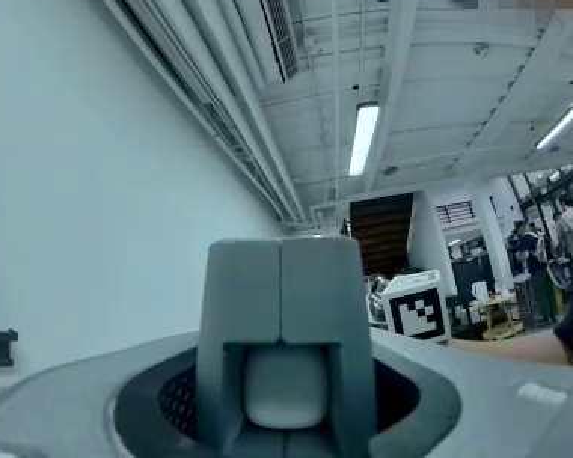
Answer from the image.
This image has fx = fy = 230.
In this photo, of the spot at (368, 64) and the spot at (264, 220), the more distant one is the spot at (264, 220).
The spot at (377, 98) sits 1.96 meters from the camera.
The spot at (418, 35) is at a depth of 1.30 meters.
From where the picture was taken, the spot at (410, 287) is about 0.21 meters away.
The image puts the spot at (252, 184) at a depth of 2.89 meters.
